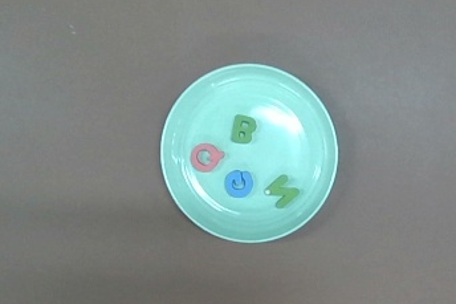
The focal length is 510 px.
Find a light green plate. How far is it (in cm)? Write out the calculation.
Location: (249, 153)
Edge pixels: (186, 90), (312, 216)
Size in the image = √((312 - 186)² + (216 - 90)²) = 178 px
Real size ≈ 19.7 cm
Distance = focal length · real size / size in the image = 510 · 19.7 / 178 = 56.4 cm
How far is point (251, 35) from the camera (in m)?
0.57
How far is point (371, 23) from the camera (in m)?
0.57
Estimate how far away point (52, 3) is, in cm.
56.8
